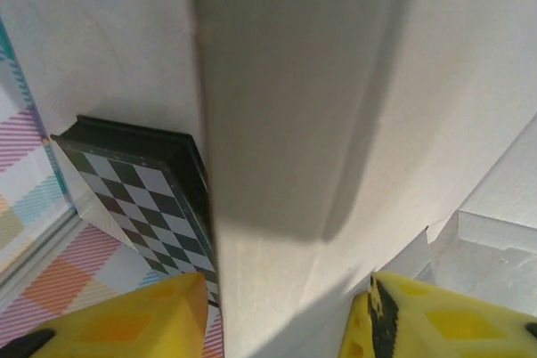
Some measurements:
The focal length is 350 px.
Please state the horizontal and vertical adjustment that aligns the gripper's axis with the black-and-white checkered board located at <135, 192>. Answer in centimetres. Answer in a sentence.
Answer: The alignment correction needed for the black-and-white checkered board located at <135, 192> in the gripper frame is 17.5 cm left and 14.8 cm down.
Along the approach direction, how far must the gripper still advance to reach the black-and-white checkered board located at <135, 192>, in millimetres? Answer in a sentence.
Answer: Along where the gripper points, the separation between its tips and the black-and-white checkered board located at <135, 192> is 285 mm.
